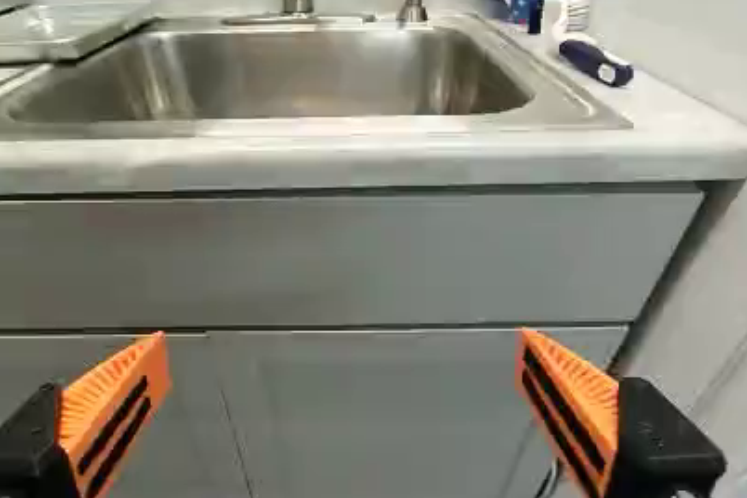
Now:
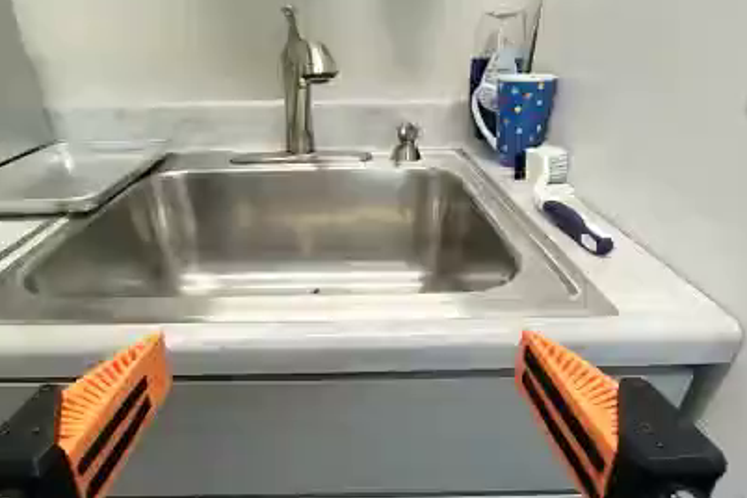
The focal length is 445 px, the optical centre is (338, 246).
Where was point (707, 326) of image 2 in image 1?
[724, 138]
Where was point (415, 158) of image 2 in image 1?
[421, 19]
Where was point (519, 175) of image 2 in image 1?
[534, 29]
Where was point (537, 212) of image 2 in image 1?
[553, 57]
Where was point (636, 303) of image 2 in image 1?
[652, 121]
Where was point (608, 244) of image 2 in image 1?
[627, 73]
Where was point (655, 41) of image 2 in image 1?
out of view
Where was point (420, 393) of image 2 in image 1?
[422, 211]
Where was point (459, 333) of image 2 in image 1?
[465, 145]
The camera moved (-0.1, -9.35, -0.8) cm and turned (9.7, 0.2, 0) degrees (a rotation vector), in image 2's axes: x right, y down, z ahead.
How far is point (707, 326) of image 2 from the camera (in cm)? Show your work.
In image 1: (724, 138)
Lens distortion: small
With the camera's turn undone = (724, 138) rotated by (-9.7, -0.2, 0) degrees = (711, 216)
Disparity in y = 216 - 326 = -110 px
Pixels from centre = 216 - 246 = -30 px
Depth = (focal length * move down - pixels from centre * move ahead) / disparity = (445 * (-9.35) - (-30) * (-0.8)) / (-110) = (-4160.75 - 24) / (-110) = -4184.75 / (-110) = 38.0 cm
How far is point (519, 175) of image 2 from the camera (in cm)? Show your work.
In image 1: (534, 29)
Lens distortion: small
With the camera's turn undone = (534, 29) rotated by (-9.7, -0.2, 0) degrees = (520, 116)
Disparity in y = 116 - 175 = -59 px
Pixels from centre = 116 - 246 = -130 px
Depth = (focal length * move down - pixels from centre * move ahead) / disparity = (445 * (-9.35) - (-130) * (-0.8)) / (-59) = (-4160.75 - 104) / (-59) = -4264.75 / (-59) = 72.3 cm
